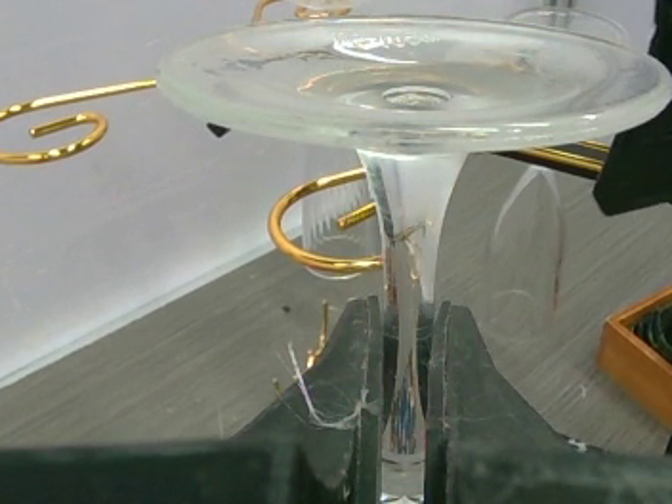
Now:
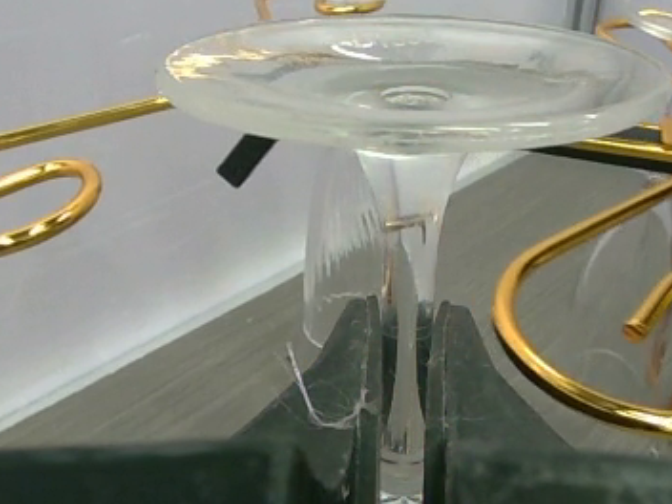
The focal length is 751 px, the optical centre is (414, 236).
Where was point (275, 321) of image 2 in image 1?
[276, 277]
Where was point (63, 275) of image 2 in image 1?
[97, 238]
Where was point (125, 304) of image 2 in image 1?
[147, 262]
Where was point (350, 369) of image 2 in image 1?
on the gripper
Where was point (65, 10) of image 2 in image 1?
[97, 22]
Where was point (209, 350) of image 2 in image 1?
[217, 301]
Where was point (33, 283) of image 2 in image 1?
[73, 244]
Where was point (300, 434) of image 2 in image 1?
on the gripper
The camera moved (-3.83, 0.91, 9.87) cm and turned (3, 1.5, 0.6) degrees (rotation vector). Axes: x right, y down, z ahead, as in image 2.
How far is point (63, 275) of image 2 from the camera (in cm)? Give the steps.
Match in image 1: (97, 238)
Lens distortion: small
Without the rotation = (97, 238) rotated by (-3, -1.5, -0.6) degrees = (73, 281)
Parallax in x = 73 - 63 = 10 px
Pixels from centre = 73 - 414 = -341 px
Depth = (focal length · move right - pixels from centre · move ahead) / parallax = (751 · (-3.83) - (-341) · 9.87) / 10 = (-2876.33 - (-3365.67)) / 10 = 489.34 / 10 = 48.9 cm
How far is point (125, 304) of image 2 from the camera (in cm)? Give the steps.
Match in image 1: (147, 262)
Lens distortion: small
Without the rotation = (147, 262) rotated by (-3, -1.5, -0.6) degrees = (124, 305)
Parallax in x = 124 - 125 = -1 px, too small to triangulate
Estimated depth ≈ 54.0 cm
